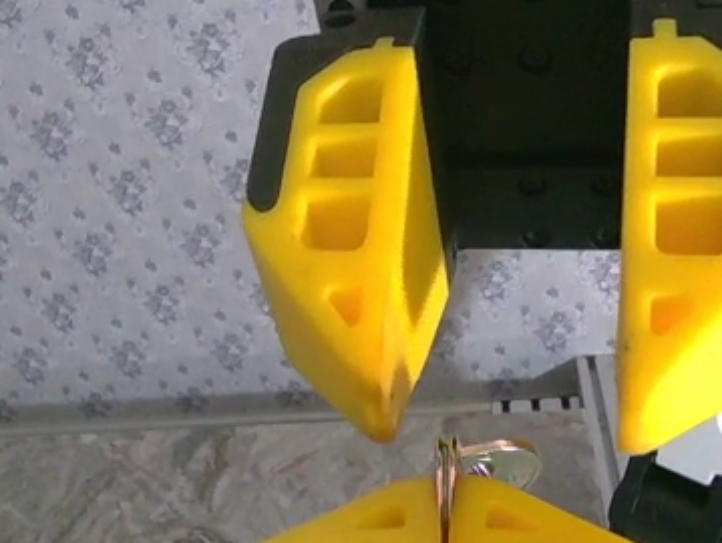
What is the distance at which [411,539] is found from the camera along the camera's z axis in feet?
0.251

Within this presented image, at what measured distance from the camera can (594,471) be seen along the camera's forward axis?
0.673 m

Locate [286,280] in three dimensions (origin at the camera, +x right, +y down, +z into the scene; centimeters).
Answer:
(-1.1, 0.1, 11.6)

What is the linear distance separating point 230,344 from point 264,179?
0.762m

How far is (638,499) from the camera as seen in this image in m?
0.460

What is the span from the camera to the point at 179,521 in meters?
0.709

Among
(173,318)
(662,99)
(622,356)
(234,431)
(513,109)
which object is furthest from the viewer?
(173,318)

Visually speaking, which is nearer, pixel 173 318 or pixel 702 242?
pixel 702 242

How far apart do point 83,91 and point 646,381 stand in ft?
2.419

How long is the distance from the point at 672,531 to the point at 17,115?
2.202 ft

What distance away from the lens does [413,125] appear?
12.8 centimetres

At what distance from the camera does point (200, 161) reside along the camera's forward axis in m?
0.770

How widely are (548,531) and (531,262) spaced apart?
0.708 meters

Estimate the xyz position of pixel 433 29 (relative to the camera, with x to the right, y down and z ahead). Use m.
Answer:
(0.014, -0.048, 0.152)

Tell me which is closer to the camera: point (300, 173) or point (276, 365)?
point (300, 173)

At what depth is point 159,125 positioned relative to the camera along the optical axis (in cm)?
75.6

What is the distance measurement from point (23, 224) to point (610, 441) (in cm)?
61.5

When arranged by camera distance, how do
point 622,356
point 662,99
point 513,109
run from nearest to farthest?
1. point 622,356
2. point 662,99
3. point 513,109

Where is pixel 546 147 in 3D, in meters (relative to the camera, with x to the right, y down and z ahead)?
(0.040, -0.026, 0.165)

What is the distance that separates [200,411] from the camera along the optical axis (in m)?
0.920

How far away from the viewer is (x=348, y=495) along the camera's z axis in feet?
2.301

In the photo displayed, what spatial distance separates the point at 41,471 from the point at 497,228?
2.421ft

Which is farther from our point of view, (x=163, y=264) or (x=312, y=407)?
(x=312, y=407)
